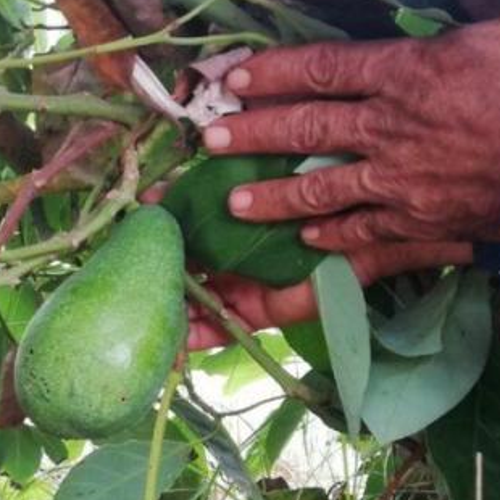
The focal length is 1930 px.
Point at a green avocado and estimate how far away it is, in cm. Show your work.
Location: (107, 333)
Endpoints: (52, 433), (171, 216)
Apparent size = √((171 − 52)² + (433 − 216)²) = 247 px
Actual size ≈ 11.2 cm
Depth = focal length × actual size / apparent size = 1930 × 11.2 / 247 = 87.5 cm
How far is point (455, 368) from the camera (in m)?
0.954
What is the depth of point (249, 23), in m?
0.948
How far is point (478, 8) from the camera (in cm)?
93.6
